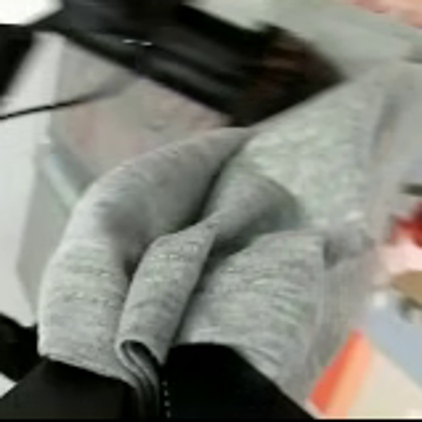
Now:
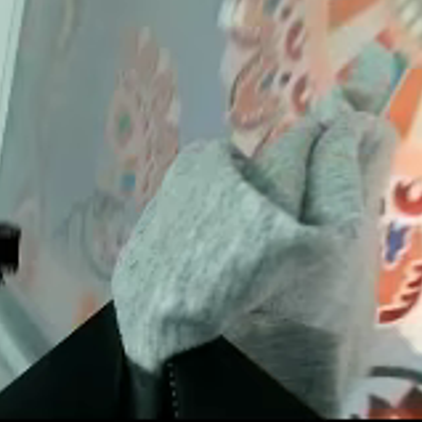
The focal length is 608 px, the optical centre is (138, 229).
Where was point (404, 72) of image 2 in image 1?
out of view
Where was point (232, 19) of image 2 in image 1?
out of view
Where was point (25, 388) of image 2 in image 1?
on the gripper
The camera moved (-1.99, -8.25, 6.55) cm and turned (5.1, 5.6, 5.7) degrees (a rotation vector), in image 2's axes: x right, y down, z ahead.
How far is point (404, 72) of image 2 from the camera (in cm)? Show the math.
Same point in image 1: out of view, so can't triangulate
Depth by eye ≈ 38.7 cm
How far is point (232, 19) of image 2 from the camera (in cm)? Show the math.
Same point in image 1: out of view, so can't triangulate
Depth by eye ≈ 54.0 cm
